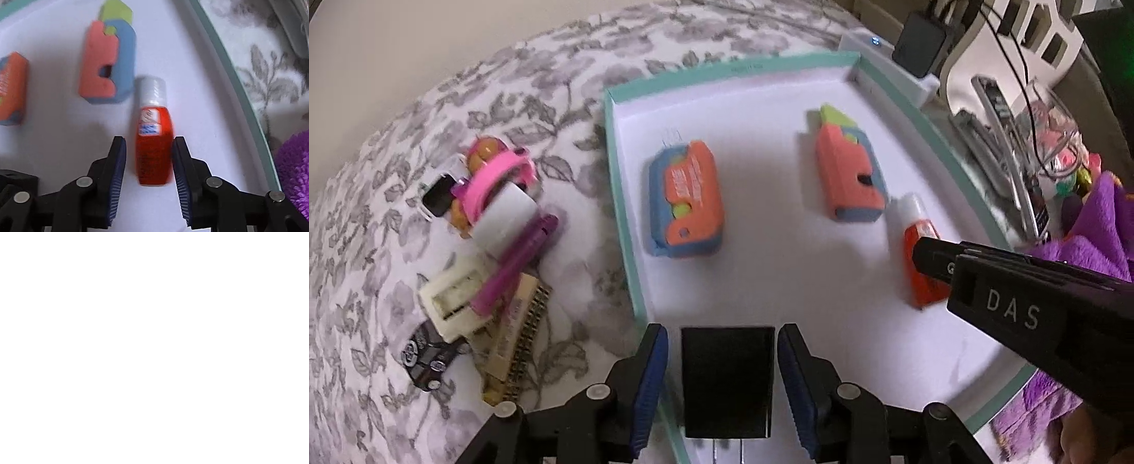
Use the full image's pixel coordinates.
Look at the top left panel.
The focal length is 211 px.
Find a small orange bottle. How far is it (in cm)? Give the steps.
Location: (154, 147)
Edges: (136, 130), (173, 131)
Apparent span = √((173 - 136)² + (131 - 130)²) = 37 px
Physical span ≈ 2.4 cm
Distance = focal length · physical span / apparent span = 211 · 2.4 / 37 = 13.7 cm
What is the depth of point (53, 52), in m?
0.191
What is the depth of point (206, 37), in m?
0.159
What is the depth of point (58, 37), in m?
0.197
